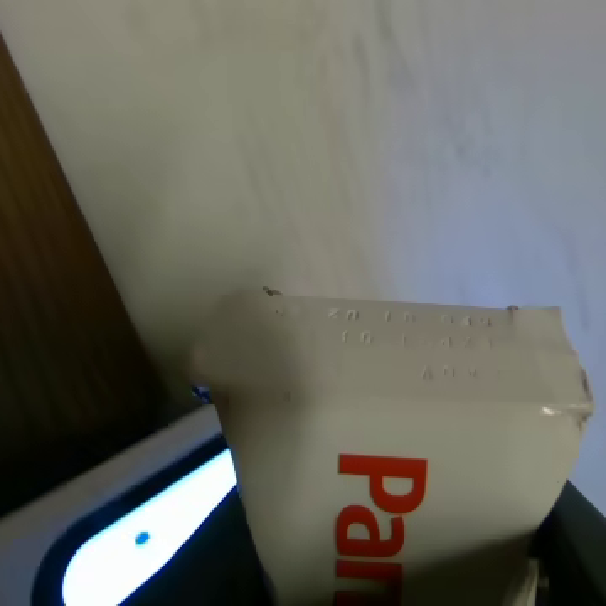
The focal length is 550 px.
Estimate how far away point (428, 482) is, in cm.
6.6
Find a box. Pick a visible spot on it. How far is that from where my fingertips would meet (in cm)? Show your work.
Where the fingertips would meet: pixel (384, 501), depth ≈ 9.5 cm
Box: pixel (391, 455), depth ≈ 6.4 cm
Ahead = object depth - fingertip depth = 6.4 - 9.5 = -3.1 cm
Right of the fingertips ≈ 0.1 cm
Down from the fingertips ≈ -1.7 cm
Straight-line distance = √(ahead² + right² + down²) = √((-3.1)² + 0.1² + (-1.7)²) = 3.5 cm
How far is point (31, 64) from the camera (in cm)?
18.0
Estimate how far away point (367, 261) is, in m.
0.17
